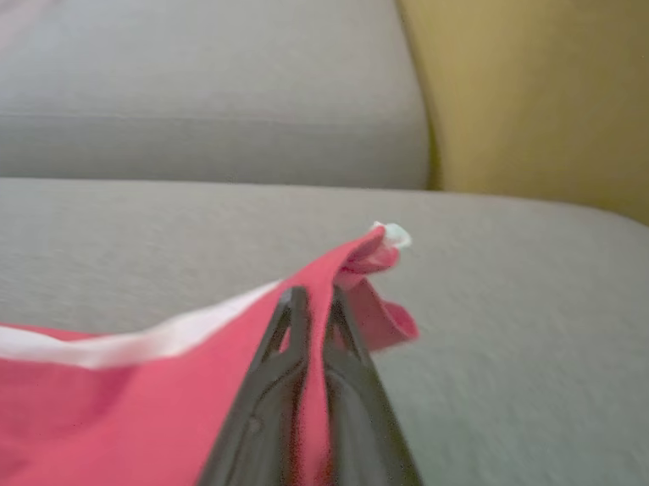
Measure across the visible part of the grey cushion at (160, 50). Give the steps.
Actual size ≈ 49.7 cm
Edge pixels: (11, 46), (409, 58)
Size in the image = √((409 − 11)² + (58 − 46)²) = 398 px
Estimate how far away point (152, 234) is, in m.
0.270
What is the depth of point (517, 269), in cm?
26.3
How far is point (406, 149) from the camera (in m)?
0.469
